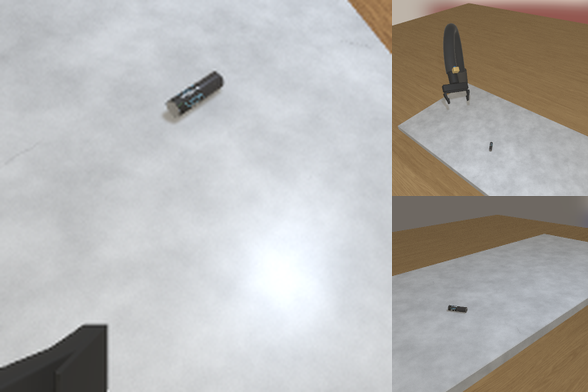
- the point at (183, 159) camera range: 379 millimetres.
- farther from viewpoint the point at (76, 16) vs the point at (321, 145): The point at (76, 16).
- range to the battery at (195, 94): 402 millimetres.
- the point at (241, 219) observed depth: 350 millimetres.
